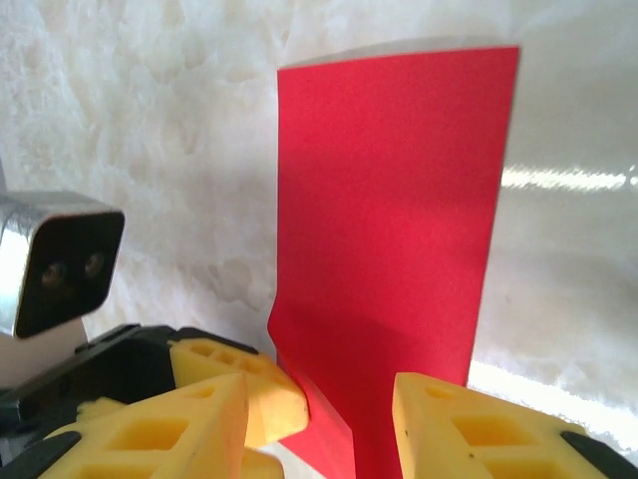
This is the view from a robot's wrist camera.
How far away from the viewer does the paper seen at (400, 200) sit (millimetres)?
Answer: The camera sees the paper seen at (400, 200) at a depth of 138 mm.
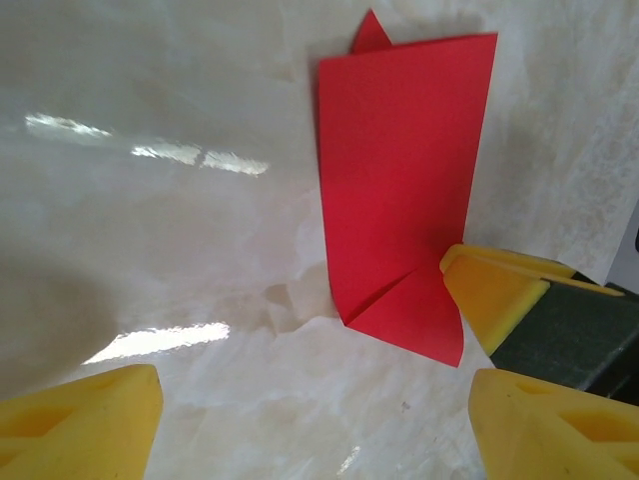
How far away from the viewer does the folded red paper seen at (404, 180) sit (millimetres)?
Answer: The camera sees the folded red paper seen at (404, 180) at a depth of 158 mm.
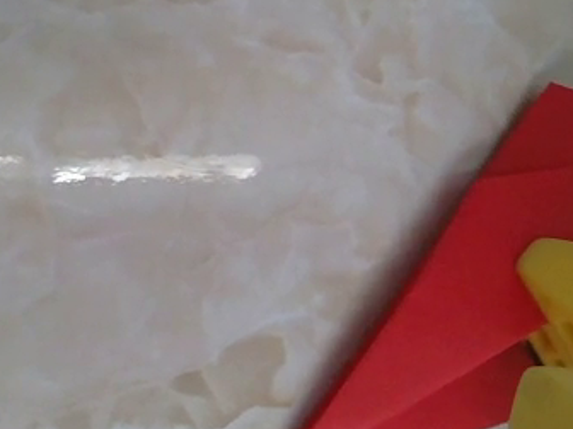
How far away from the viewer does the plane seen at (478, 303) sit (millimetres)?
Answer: The camera sees the plane seen at (478, 303) at a depth of 239 mm.
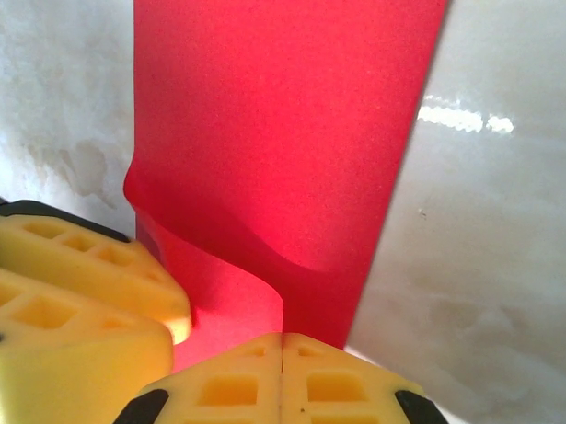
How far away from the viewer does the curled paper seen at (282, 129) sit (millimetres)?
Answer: The camera sees the curled paper seen at (282, 129) at a depth of 91 mm.
